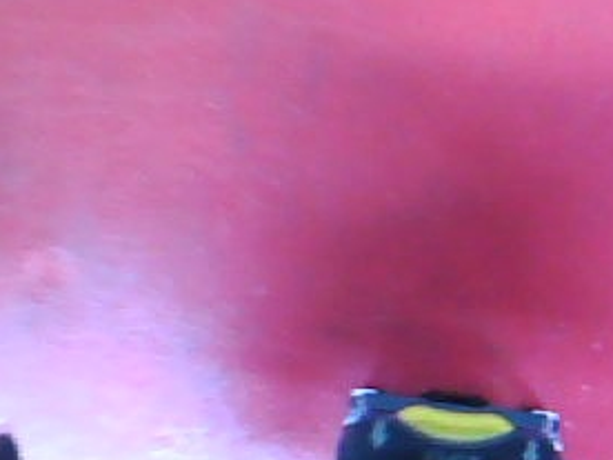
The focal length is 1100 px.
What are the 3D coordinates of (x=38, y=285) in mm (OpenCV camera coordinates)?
(-42, 9, 181)

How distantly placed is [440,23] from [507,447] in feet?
0.231

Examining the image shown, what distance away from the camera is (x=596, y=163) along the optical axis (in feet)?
0.551

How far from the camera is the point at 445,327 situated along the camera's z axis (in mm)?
172

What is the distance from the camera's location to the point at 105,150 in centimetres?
17.9

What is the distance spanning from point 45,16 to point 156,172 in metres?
0.030

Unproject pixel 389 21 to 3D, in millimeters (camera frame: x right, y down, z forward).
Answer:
(13, -33, 172)

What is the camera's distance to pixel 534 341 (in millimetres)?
170

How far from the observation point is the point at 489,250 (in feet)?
0.560

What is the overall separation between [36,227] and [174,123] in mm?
28

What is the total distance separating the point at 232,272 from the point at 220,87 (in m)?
0.029

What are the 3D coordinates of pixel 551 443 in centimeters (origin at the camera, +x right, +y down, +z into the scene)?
(3.5, 3.0, 15.3)

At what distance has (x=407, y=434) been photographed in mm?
133

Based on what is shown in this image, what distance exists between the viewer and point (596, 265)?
0.552ft

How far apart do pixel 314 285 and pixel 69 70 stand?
51mm

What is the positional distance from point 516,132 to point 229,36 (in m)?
0.047

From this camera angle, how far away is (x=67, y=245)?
0.592 ft

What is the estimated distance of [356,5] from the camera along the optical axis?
173 millimetres
